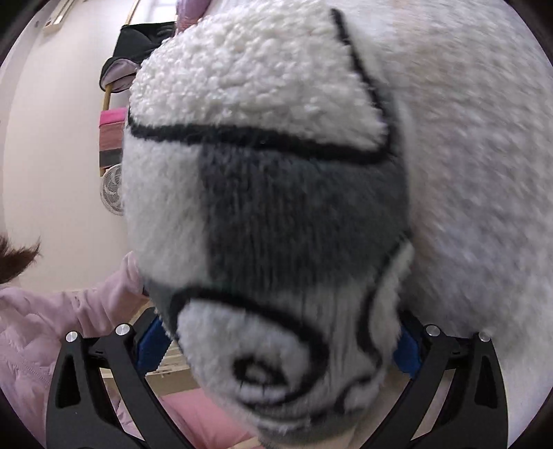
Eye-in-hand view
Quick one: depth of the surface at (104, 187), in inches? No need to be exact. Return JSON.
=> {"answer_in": 42}
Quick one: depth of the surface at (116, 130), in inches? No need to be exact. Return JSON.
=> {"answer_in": 42}
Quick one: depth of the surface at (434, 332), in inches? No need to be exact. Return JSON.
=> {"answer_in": 3}
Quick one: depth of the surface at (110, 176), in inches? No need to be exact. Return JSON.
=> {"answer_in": 42}
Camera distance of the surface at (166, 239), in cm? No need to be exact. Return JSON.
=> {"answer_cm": 6}
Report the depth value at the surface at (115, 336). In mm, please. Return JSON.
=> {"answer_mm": 63}
